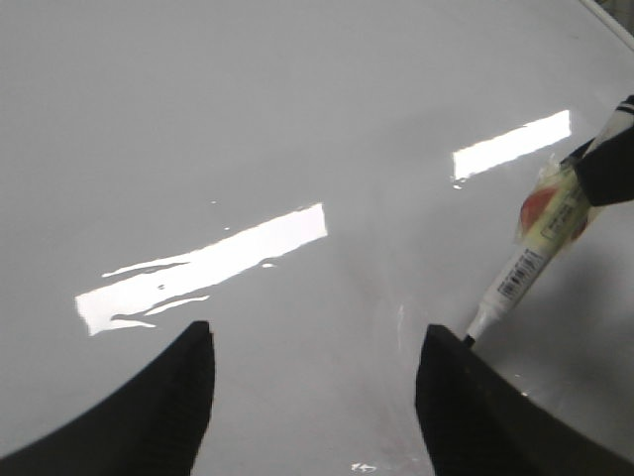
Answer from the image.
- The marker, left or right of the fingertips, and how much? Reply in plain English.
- The arm's lateral step to align the jaws with the marker is 0.110 m to the right.
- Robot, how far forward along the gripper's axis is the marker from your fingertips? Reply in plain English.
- The marker lies ahead of the gripper tips, along the gripper axis, by 0.103 m.
